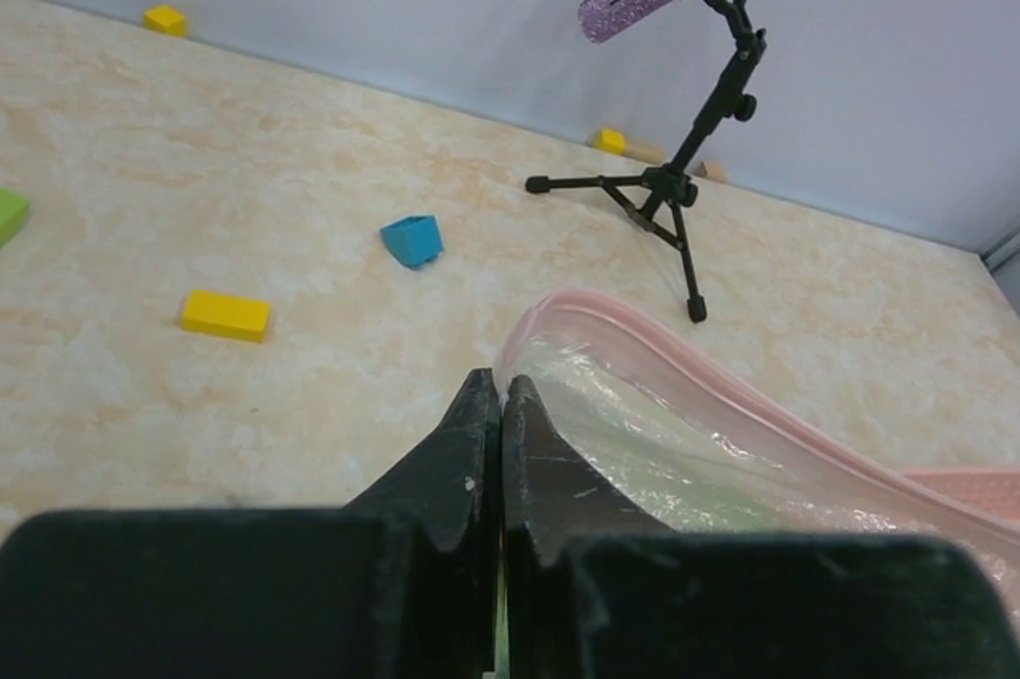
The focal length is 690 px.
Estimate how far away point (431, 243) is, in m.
0.528
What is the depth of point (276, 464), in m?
0.399
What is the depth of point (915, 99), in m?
0.719
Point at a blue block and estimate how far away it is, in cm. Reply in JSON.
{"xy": [410, 235], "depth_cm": 51.9}
